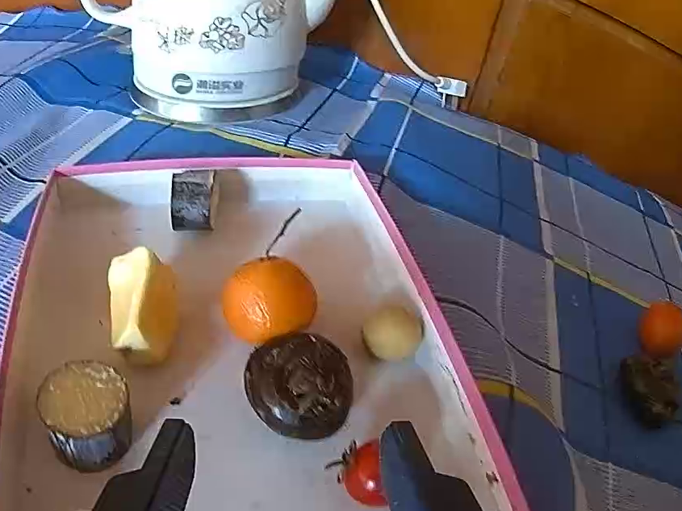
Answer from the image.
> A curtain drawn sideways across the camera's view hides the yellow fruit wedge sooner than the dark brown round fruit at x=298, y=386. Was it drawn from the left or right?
Left
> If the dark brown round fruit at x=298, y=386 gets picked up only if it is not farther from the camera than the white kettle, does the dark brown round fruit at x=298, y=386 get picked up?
Yes
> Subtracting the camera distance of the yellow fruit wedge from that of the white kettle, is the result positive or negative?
Positive
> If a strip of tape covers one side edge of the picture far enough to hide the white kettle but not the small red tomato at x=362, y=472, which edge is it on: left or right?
Left
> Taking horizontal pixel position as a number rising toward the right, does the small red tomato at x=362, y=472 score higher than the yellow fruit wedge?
Yes
